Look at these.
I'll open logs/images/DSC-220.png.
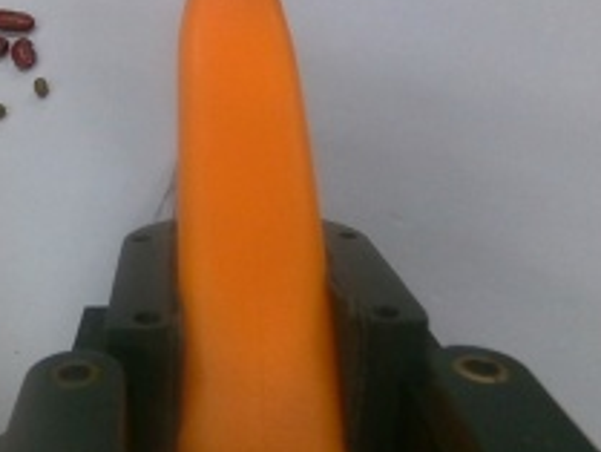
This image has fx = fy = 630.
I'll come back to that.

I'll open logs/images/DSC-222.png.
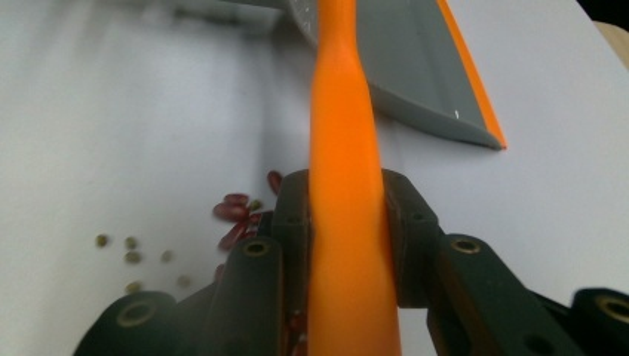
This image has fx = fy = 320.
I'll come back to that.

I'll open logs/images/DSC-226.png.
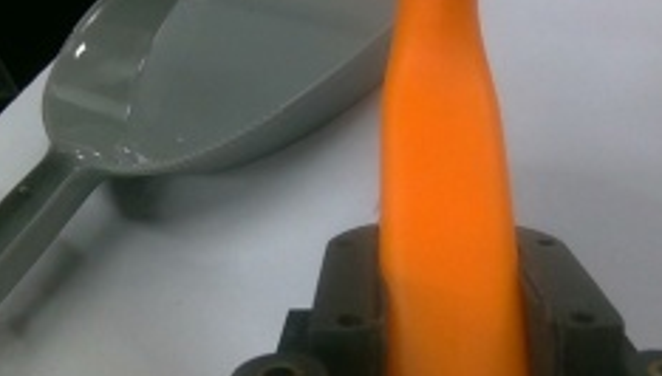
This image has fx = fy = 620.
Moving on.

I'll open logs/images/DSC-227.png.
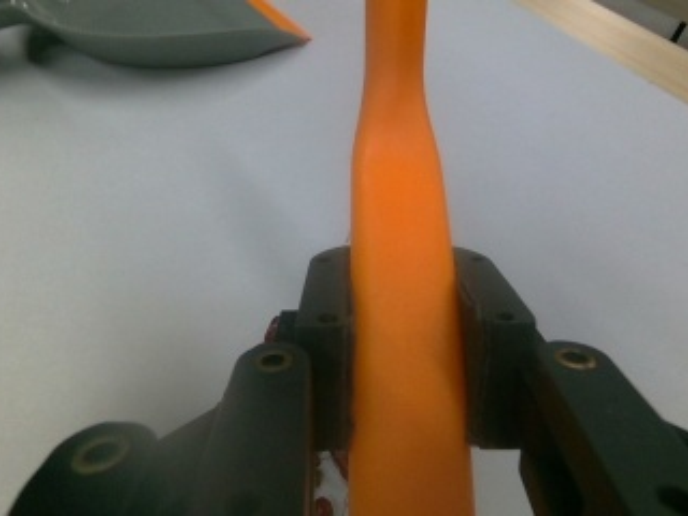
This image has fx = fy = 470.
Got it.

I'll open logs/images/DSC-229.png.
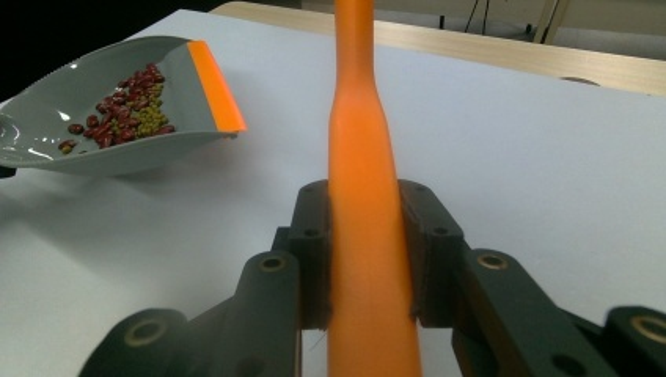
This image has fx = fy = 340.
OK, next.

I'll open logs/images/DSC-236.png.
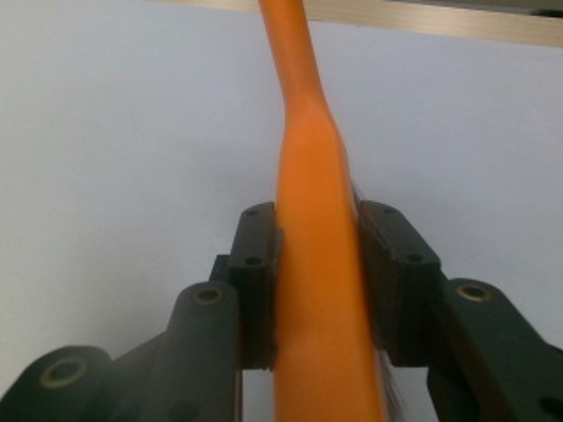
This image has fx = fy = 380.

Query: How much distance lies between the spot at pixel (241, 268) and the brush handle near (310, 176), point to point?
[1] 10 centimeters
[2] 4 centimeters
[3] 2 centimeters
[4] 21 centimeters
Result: 2
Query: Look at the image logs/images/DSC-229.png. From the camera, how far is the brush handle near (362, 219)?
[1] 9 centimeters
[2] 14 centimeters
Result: 1
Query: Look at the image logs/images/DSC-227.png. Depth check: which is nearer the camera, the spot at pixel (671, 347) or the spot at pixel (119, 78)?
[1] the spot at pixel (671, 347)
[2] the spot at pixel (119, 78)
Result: 1
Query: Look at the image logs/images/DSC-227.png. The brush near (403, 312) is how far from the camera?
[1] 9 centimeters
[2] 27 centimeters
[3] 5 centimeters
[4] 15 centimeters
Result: 1
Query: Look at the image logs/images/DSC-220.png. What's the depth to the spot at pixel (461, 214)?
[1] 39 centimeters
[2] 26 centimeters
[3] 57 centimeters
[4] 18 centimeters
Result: 4
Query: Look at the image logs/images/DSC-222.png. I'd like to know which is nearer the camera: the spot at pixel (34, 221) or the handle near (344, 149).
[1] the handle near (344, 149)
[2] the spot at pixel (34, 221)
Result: 1
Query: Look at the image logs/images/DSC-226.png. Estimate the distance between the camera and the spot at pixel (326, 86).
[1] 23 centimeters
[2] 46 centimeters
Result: 1
